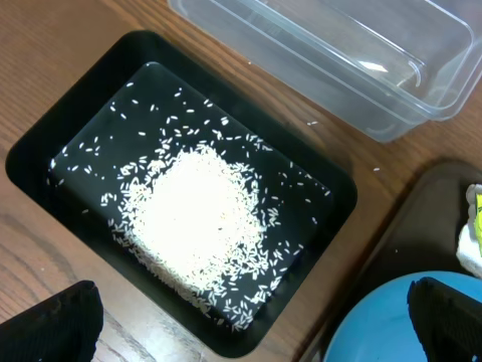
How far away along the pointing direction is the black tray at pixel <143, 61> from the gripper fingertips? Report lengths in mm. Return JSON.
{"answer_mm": 291}

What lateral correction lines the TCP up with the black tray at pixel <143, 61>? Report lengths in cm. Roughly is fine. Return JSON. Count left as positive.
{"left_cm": 12}

